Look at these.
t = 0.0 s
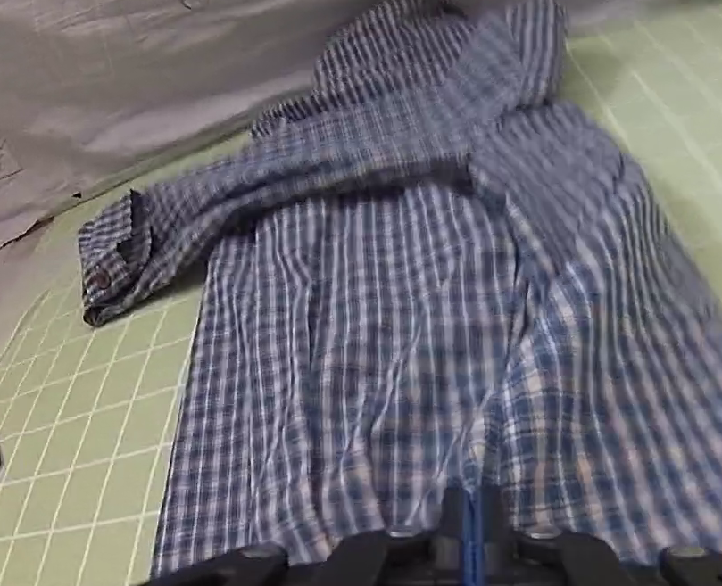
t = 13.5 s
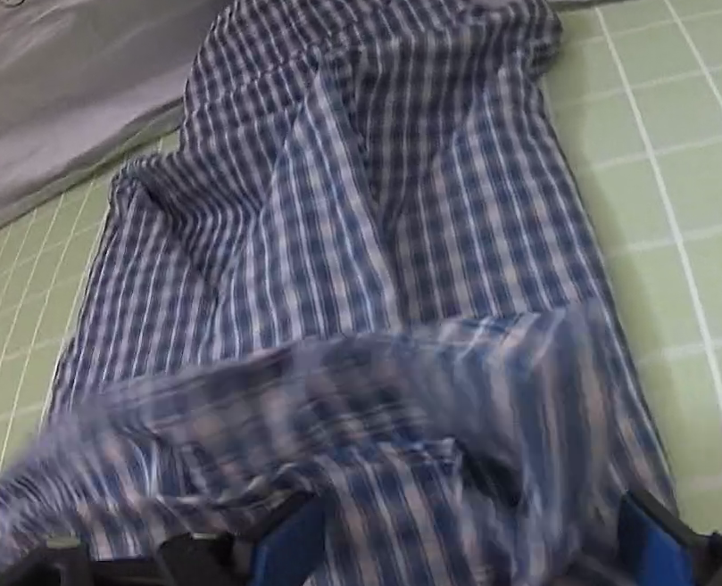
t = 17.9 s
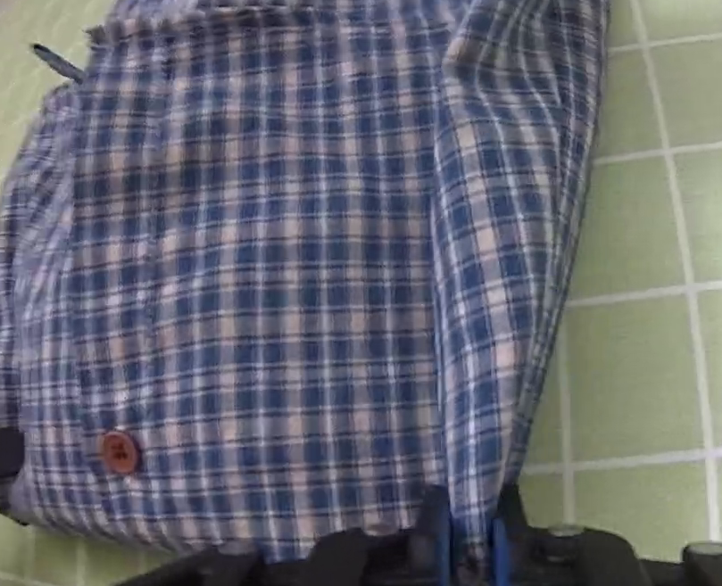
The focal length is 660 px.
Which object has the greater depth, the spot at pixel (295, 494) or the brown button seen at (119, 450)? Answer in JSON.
{"result": "brown button seen at (119, 450)"}
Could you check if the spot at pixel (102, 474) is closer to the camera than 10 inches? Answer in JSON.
{"result": true}
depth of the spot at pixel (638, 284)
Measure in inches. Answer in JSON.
{"result_in": 6.4}
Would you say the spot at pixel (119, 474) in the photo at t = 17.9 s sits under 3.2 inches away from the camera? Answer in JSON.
{"result": false}
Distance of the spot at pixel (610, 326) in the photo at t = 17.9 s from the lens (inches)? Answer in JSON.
{"result_in": 6.4}
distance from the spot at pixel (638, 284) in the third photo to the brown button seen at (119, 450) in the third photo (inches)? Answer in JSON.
{"result_in": 5.9}
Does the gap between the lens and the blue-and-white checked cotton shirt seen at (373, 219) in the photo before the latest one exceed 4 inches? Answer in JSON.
{"result": true}
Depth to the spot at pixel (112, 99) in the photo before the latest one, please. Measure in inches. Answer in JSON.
{"result_in": 18.0}
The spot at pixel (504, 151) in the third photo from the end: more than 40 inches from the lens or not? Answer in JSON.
{"result": false}
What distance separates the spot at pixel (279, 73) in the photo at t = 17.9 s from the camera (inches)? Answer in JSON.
{"result_in": 8.0}
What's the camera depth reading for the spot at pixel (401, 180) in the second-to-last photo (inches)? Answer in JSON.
{"result_in": 10.9}
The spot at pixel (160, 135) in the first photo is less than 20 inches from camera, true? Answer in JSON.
{"result": false}
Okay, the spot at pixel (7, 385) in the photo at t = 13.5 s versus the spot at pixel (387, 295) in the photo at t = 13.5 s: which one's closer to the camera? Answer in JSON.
{"result": "spot at pixel (387, 295) in the photo at t = 13.5 s"}
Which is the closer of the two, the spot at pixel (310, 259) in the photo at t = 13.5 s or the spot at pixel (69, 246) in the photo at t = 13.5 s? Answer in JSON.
{"result": "spot at pixel (310, 259) in the photo at t = 13.5 s"}
